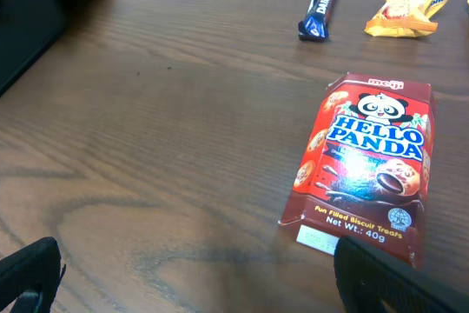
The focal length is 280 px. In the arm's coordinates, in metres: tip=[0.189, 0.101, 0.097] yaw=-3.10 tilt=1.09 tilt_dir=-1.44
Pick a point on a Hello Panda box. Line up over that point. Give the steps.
Hello Panda box: at (358, 196)
Spot straight below the gripper: (221, 311)
Offset right in the picture ≈ 0.088 m
Offset up in the picture ≈ 0.053 m
Picture right, in the arm's axes = (cos(yaw), sin(yaw)) = (cos(-3.10), sin(-3.10)) = (-0.999, -0.042)
Picture up, in the arm's axes = (-sin(yaw), cos(yaw)) = (0.042, -0.999)
Move = offset right × picture right + offset up × picture up = 0.088 × (-0.999, -0.042) + 0.053 × (0.042, -0.999) = (-0.086, -0.057) m
New position = tip + move = (0.189, 0.101) + (-0.086, -0.057) = (0.103, 0.044) m
Distance to move = √((-0.086)² + (-0.057)²) = 0.103 m
Already lined up (within 0.02 m)? 0.103 ≥ 0.02, so no
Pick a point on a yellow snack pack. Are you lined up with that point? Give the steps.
Yellow snack pack: at (400, 20)
Spot straight below the gripper: (221, 311)
Offset right in the picture ≈ 0.204 m
Offset up in the picture ≈ 0.261 m
Picture right, in the arm's axes = (cos(yaw), sin(yaw)) = (cos(-3.10), sin(-3.10)) = (-0.999, -0.042)
Picture up, in the arm's axes = (-sin(yaw), cos(yaw)) = (0.042, -0.999)
Move = offset right × picture right + offset up × picture up = 0.204 × (-0.999, -0.042) + 0.261 × (0.042, -0.999) = (-0.193, -0.269) m
New position = tip + move = (0.189, 0.101) + (-0.193, -0.269) = (-0.004, -0.168) m
Distance to move = √((-0.193)² + (-0.269)²) = 0.331 m
Lined up (within 0.02 m)? 0.331 ≥ 0.02, so no
